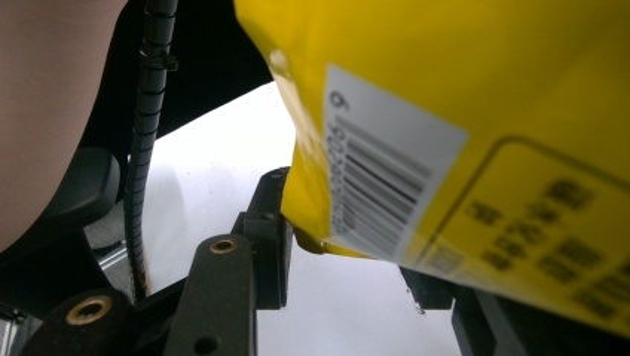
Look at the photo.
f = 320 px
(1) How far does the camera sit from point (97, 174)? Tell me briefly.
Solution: Its depth is about 24.7 centimeters.
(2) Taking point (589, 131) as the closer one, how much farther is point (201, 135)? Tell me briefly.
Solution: Point (201, 135) is farther by 32.7 centimeters.
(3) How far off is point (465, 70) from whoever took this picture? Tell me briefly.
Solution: Somewhere near 3.8 centimeters.
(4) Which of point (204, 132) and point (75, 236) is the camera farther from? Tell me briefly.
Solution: Point (204, 132).
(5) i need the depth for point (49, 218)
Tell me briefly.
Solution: That's 22.1 centimeters.
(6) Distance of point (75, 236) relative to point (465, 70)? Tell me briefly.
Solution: ~32.8 centimeters
